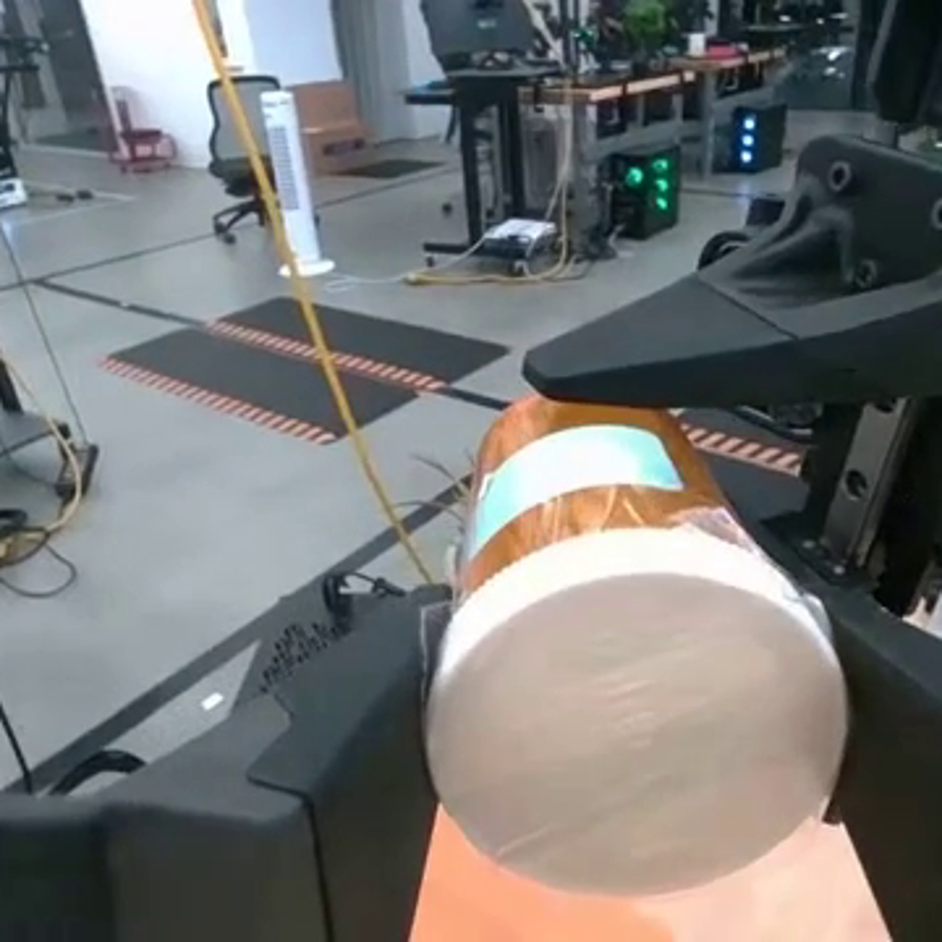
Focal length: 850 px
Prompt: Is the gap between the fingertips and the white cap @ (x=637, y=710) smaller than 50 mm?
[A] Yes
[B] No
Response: [A] Yes

